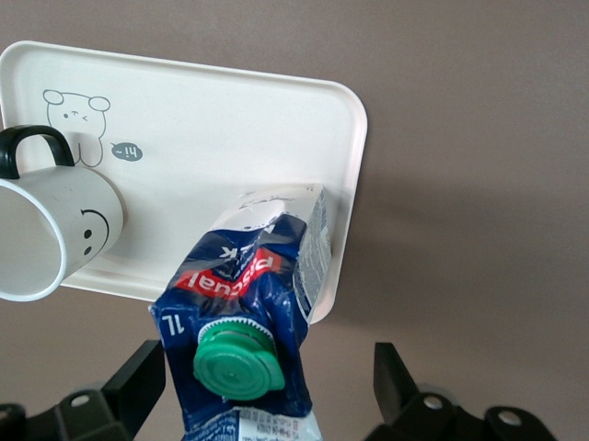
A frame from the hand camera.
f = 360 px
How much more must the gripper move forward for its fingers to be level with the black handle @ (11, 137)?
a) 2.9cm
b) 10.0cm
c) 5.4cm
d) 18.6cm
b
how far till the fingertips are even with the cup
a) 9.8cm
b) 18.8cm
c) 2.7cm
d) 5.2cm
a
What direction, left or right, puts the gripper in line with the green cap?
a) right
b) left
b
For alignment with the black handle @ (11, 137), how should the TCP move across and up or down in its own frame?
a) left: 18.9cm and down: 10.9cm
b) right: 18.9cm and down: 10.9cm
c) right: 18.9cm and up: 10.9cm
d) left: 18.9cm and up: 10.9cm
d
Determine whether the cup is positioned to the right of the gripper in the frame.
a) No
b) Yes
a
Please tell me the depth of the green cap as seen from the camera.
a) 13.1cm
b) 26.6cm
a
